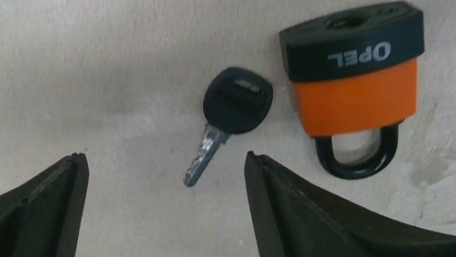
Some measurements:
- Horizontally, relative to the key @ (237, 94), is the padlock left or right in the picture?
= right
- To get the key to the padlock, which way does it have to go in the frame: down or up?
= up
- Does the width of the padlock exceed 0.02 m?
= Yes
